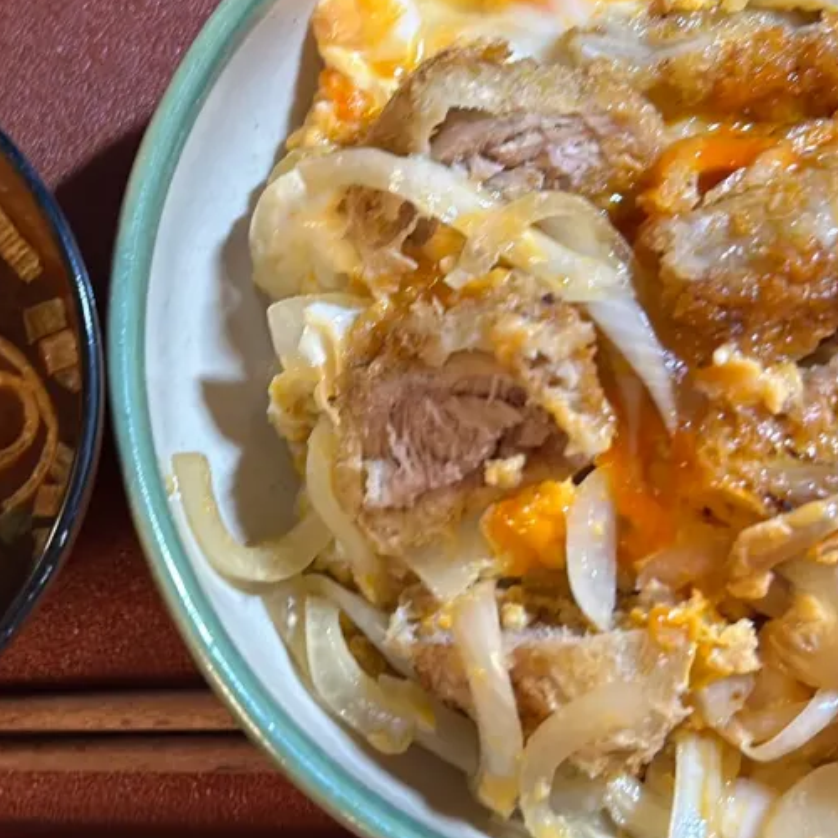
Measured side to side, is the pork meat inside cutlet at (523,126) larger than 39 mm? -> Nope
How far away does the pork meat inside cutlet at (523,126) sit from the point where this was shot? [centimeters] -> Somewhere near 25.5 cm.
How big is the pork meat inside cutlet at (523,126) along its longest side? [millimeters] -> About 41 mm.
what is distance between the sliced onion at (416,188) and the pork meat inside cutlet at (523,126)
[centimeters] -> Somewhere around 1.9 cm.
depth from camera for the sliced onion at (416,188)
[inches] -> The depth is 9.9 in.
